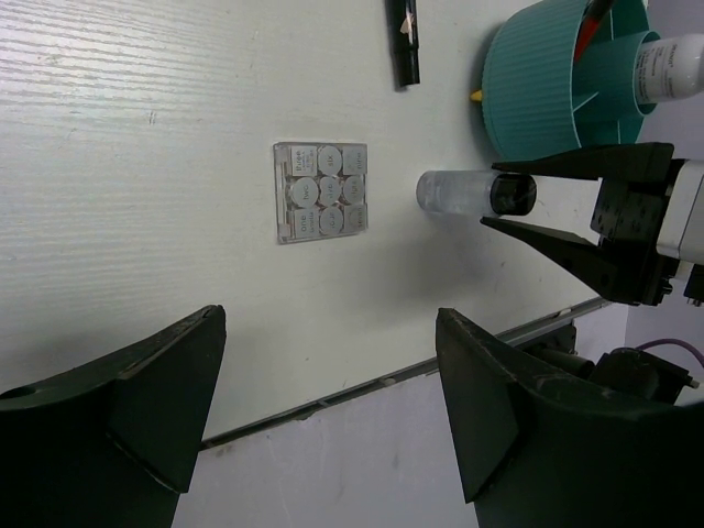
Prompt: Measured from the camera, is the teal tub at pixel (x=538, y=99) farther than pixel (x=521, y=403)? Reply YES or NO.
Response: YES

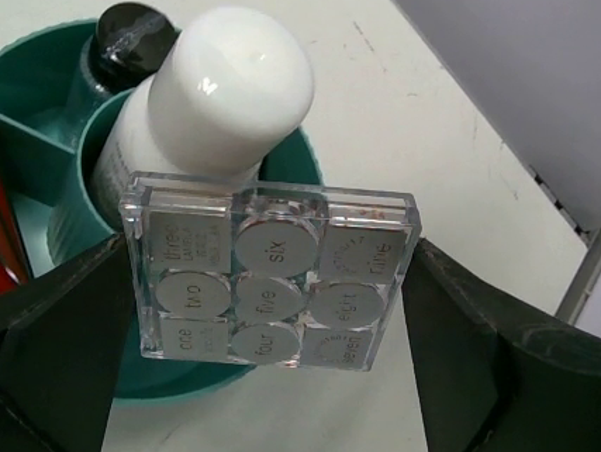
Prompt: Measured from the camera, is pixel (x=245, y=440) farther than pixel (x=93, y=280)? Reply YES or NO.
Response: YES

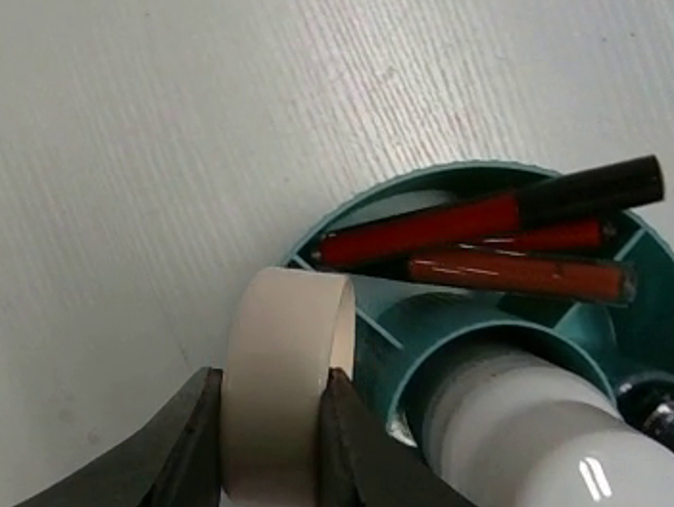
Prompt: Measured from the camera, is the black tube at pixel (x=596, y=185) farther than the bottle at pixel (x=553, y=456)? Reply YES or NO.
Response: YES

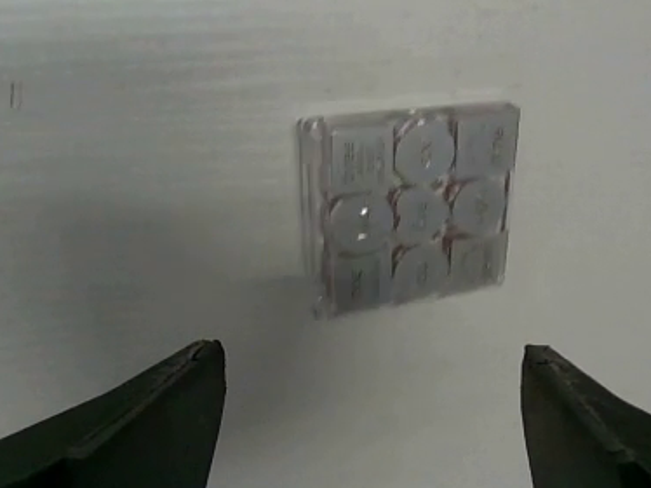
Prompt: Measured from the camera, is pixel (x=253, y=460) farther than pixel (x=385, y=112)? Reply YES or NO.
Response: YES

